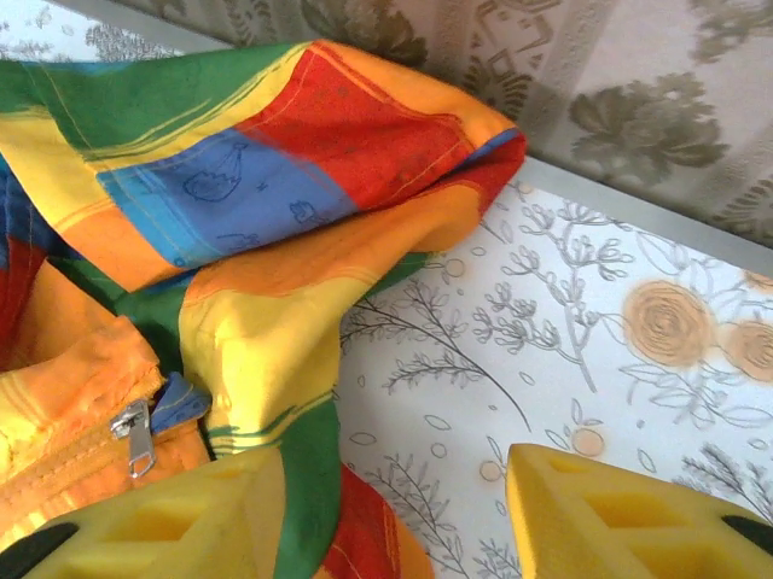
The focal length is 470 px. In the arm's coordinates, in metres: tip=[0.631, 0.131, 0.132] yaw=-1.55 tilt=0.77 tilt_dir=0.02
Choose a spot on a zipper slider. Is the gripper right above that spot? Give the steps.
Zipper slider: at (133, 422)
Where the gripper would land: (395, 460)
Error right in the picture ≈ -0.083 m
Error up in the picture ≈ 0.014 m
Picture right, in the arm's axes = (cos(yaw), sin(yaw)) = (cos(-1.55), sin(-1.55)) = (0.021, -1.000)
Picture up, in the arm's axes = (-sin(yaw), cos(yaw)) = (1.000, 0.021)
Move = error right * picture right + error up * picture up = -0.083 * (0.021, -1.000) + 0.014 * (1.000, 0.021) = (0.012, 0.083) m
New position = tip + move = (0.631, 0.131) + (0.012, 0.083) = (0.643, 0.214) m
Distance to move = sqrt(0.012^2 + 0.083^2) = 0.084 m
Lined up (within 0.02 m)? 0.084 >= 0.02, so no
